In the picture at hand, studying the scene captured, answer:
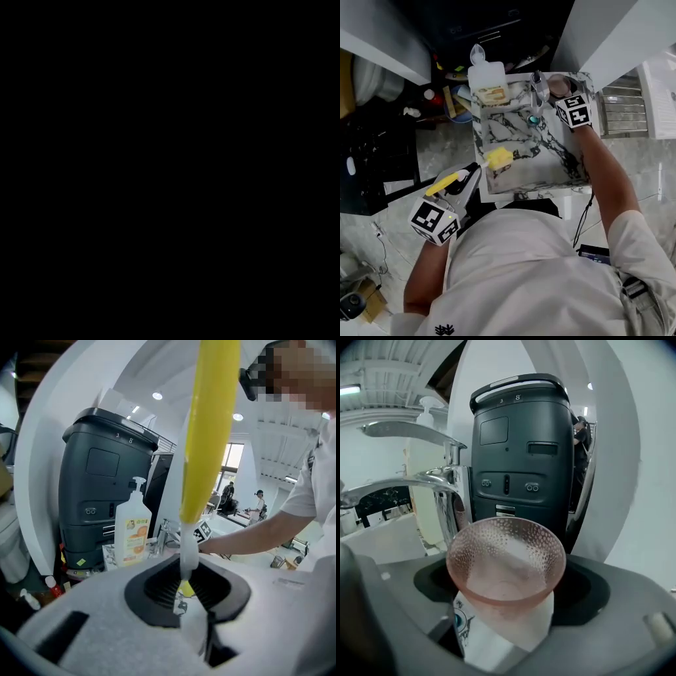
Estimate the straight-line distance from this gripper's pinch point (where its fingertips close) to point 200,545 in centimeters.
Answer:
28.9

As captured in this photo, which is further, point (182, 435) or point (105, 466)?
point (182, 435)

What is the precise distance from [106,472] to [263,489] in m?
5.453

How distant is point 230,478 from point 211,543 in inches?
213.75

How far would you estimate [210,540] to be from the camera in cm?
34.4

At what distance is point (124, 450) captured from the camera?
487 mm

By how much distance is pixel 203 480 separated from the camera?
0.197 ft

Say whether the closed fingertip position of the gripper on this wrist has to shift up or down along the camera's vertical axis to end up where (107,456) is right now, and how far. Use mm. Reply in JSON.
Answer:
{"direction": "up", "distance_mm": 306}

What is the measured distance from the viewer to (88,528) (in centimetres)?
48.3

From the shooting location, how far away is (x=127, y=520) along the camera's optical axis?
0.858 ft

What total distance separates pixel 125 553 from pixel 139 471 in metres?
0.503

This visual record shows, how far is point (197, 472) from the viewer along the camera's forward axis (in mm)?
59

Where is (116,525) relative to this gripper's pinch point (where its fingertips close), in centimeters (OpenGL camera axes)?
(-17.0, 0.1, -16.7)

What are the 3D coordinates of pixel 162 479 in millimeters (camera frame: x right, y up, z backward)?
(-55, 266, -905)

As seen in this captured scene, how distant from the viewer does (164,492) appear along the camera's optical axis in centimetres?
71.3

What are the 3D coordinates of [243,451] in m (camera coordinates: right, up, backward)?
(3.626, 2.814, -3.599)

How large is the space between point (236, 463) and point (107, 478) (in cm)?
565.3

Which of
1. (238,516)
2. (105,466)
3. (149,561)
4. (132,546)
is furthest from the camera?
(238,516)

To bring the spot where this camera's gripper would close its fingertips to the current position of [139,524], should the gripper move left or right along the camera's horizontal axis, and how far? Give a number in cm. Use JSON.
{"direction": "left", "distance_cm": 10.5}

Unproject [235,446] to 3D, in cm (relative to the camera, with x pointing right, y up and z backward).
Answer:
(351.0, 329.3, -399.8)

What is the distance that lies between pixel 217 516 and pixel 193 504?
1.451 m

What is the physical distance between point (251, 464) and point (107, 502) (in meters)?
5.475

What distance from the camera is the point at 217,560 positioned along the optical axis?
8.0 centimetres

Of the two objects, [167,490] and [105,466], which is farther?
[167,490]

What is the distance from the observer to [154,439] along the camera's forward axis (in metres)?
0.538

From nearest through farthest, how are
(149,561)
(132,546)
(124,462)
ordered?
(149,561)
(132,546)
(124,462)

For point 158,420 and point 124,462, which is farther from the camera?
point 158,420
